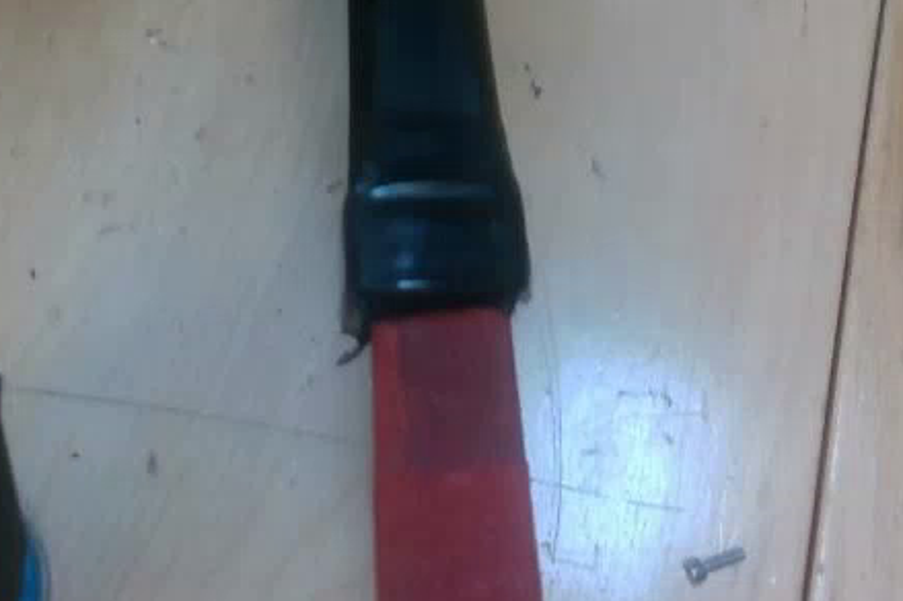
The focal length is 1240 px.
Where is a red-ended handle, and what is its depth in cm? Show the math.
Location: (455, 523)
Edge pixels: (375, 469), (525, 464)
Apparent size = sqrt((525 - 375)^2 + (469 - 464)^2) = 150 px
Actual size: about 2.0 cm
Distance from the camera = focal length * actual size / apparent size = 1240 * 2.0 / 150 = 16.5 cm
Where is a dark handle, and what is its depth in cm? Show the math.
Location: (432, 210)
Edge pixels: (350, 103), (493, 94)
Apparent size = sqrt((493 - 350)^2 + (103 - 94)^2) = 143 px
Actual size: about 2.1 cm
Distance from the camera = focal length * actual size / apparent size = 1240 * 2.1 / 143 = 18.2 cm
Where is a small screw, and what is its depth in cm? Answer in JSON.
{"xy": [698, 569], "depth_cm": 27.1}
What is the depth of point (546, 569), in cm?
27.5
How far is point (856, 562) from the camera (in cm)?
27.2
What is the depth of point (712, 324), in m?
0.291
